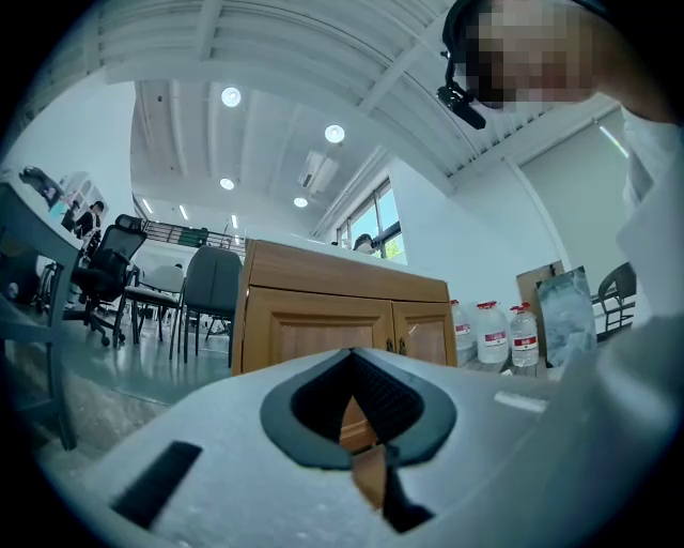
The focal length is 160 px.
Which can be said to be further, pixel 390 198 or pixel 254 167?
pixel 254 167

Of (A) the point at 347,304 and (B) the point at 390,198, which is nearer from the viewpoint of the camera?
(A) the point at 347,304

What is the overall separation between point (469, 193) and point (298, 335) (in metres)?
3.134

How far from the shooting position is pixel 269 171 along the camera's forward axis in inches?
218.77

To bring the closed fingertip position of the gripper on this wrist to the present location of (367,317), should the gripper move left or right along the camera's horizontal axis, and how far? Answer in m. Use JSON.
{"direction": "right", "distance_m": 0.030}

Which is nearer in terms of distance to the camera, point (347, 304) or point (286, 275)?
point (286, 275)

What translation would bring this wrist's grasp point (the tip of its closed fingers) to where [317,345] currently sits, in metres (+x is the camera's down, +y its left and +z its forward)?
(0.065, 0.054, 0.130)

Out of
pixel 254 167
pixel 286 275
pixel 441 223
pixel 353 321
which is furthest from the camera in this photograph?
pixel 254 167

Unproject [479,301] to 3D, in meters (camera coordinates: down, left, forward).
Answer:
(0.431, -1.847, 1.859)

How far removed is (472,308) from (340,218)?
581.8cm

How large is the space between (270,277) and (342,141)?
5.699 metres

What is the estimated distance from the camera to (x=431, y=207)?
2795 mm

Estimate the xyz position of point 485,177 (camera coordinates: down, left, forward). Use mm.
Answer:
(-1486, -2204, 1865)

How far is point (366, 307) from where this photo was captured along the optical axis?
0.989 feet

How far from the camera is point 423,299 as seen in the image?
0.407 meters

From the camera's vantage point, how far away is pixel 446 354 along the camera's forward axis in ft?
1.312

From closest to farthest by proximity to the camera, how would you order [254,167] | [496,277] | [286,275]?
[286,275] < [496,277] < [254,167]

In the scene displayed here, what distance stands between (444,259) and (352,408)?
2.793 meters

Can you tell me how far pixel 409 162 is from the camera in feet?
6.317

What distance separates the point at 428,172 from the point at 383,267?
8.324ft

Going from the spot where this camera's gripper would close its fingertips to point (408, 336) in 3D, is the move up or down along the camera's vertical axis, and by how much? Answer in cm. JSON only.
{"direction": "down", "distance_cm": 9.7}

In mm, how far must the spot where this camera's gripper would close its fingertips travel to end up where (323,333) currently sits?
156

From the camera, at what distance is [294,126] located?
12.814 feet

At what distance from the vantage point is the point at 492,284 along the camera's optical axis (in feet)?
5.728

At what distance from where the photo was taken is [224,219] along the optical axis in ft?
18.273

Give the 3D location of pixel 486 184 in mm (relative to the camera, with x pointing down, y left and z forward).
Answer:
(-1343, -2183, 1861)

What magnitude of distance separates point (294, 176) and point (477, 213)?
623.5 cm
